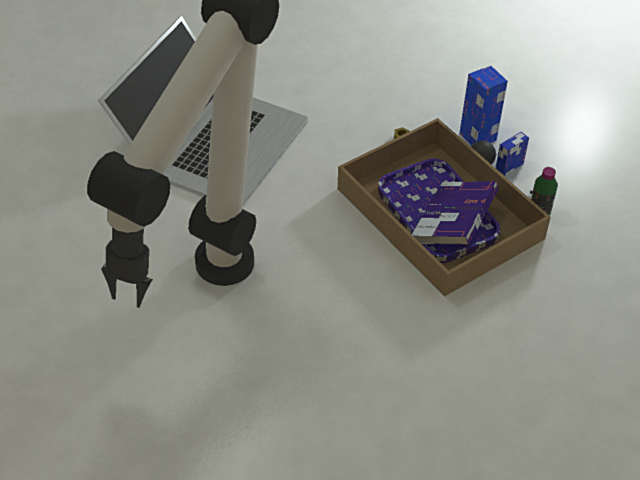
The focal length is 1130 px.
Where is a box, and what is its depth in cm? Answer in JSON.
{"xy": [483, 105], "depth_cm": 269.2}
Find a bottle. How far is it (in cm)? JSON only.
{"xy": [545, 190], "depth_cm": 258.0}
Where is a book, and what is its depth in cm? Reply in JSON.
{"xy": [455, 213], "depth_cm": 256.2}
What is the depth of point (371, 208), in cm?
259.3
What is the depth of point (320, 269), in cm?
252.8
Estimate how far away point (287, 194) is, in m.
2.682
